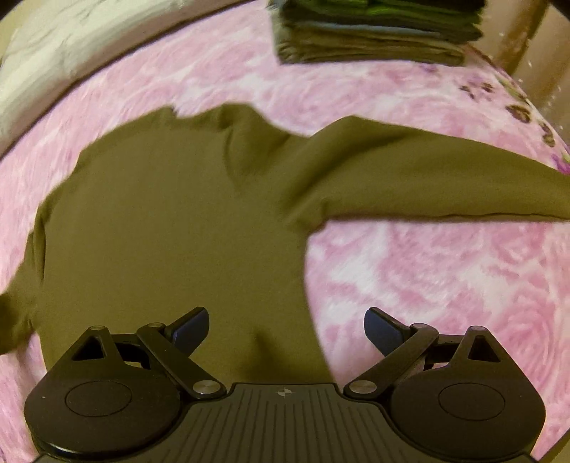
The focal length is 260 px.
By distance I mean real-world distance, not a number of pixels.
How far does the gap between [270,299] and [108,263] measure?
7.23 inches

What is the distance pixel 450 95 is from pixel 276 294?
343mm

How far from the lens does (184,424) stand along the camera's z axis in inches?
1.77

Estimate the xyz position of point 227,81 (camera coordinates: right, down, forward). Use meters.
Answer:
(-0.079, -0.247, 0.334)

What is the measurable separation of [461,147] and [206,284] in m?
0.30

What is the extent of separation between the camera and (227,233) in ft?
0.80

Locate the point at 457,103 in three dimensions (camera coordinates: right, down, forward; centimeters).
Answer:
(23.7, -19.4, 26.2)

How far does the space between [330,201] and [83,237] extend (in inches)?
11.51

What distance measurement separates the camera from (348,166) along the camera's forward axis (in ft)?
0.81

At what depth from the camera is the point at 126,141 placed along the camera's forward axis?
0.31 m

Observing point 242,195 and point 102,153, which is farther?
point 102,153

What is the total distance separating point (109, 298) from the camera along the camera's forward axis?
0.24 meters

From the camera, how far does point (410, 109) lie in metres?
0.27

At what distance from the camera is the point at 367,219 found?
241 millimetres

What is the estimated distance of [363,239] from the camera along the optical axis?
0.24 m

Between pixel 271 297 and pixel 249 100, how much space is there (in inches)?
10.04

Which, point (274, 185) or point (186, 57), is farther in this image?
point (186, 57)

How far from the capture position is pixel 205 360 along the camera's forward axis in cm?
21.2

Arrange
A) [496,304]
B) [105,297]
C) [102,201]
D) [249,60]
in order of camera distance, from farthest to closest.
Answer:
[249,60] > [102,201] > [105,297] > [496,304]

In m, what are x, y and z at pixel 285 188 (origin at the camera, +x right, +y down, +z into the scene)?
(0.004, -0.056, 0.246)

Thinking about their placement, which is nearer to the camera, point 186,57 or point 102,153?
point 102,153

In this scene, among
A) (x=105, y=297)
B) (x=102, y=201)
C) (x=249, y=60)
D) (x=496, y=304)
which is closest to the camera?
(x=496, y=304)

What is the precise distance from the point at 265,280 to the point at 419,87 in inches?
12.61
